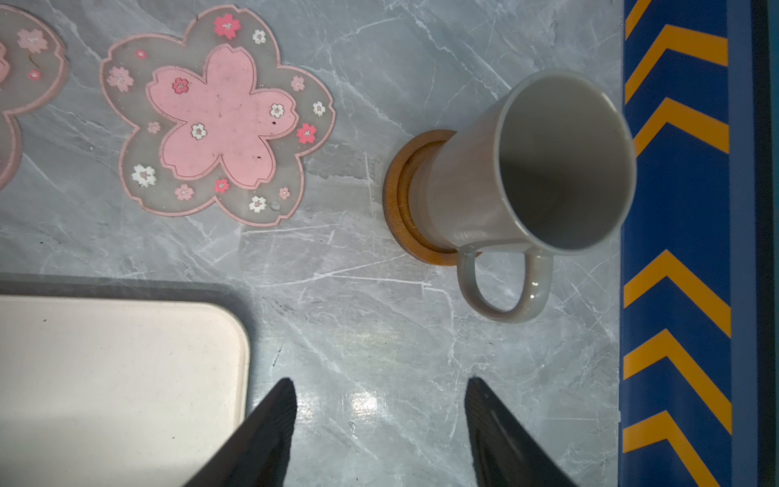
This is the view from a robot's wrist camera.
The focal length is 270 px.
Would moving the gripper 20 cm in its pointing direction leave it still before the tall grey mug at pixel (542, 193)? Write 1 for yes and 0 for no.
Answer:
0
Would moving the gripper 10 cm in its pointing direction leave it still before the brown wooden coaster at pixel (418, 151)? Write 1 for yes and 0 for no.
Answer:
1
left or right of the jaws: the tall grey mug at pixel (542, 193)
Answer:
I'd say right.
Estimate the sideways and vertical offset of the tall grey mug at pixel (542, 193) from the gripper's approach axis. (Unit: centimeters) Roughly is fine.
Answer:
The in-plane displacement from the gripper axis to the tall grey mug at pixel (542, 193) amounts to 11 cm to the right and 3 cm up.
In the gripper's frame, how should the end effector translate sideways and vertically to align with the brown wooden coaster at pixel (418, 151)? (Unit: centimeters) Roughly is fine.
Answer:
Shift 3 cm to the right and 4 cm up.
